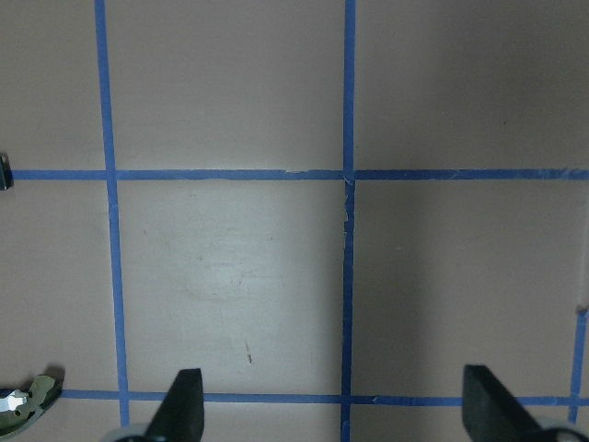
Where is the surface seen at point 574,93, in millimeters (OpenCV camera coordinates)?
(266, -124, 407)

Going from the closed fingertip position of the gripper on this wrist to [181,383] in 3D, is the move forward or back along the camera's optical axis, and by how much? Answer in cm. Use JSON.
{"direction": "back", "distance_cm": 2.8}

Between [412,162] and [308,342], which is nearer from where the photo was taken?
[412,162]

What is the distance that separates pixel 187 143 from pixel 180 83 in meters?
0.058

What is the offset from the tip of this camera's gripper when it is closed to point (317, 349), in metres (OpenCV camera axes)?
(0.009, 0.077, 0.293)

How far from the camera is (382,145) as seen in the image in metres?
0.420

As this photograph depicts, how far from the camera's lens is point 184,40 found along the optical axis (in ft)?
1.352

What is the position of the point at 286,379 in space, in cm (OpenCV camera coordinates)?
(-1.1, 16.9, 45.9)

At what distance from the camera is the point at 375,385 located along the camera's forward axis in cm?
45.7

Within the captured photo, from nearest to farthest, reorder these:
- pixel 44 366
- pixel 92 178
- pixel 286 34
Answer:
1. pixel 286 34
2. pixel 92 178
3. pixel 44 366

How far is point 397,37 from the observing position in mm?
405

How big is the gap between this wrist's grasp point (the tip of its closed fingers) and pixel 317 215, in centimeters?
28.0

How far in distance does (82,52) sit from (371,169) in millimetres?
306

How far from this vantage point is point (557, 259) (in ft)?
1.413

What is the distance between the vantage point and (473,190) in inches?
16.68

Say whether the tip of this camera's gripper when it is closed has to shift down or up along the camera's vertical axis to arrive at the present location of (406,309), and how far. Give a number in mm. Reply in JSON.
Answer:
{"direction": "down", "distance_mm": 33}

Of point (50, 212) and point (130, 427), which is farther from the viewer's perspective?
point (130, 427)

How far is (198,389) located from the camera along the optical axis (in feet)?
0.456

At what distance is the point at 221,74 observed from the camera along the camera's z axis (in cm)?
41.6

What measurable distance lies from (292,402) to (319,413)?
0.032m

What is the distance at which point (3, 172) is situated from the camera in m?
0.427

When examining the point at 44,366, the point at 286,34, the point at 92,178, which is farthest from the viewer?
the point at 44,366

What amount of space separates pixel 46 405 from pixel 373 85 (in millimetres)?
468

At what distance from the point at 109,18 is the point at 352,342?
0.405m

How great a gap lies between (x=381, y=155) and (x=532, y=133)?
0.147m

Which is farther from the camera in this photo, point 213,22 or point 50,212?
point 50,212

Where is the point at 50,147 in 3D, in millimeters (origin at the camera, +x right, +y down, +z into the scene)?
(-250, -76, 431)
